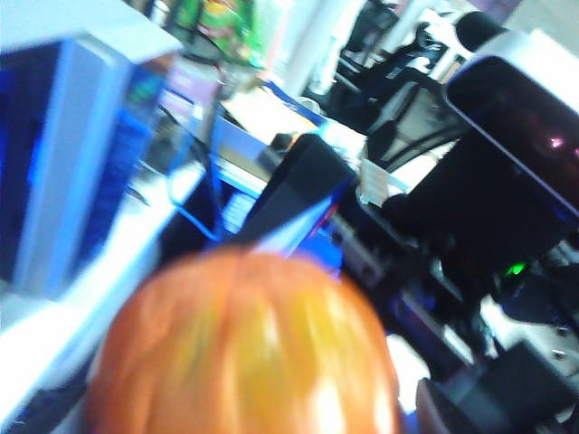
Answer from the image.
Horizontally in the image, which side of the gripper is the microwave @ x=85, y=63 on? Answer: Left
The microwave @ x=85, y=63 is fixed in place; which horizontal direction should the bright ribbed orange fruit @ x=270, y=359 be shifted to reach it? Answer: Left
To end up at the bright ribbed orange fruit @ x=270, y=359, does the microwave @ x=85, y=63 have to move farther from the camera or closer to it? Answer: Closer
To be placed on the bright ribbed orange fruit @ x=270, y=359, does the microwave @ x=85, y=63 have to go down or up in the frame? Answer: Down
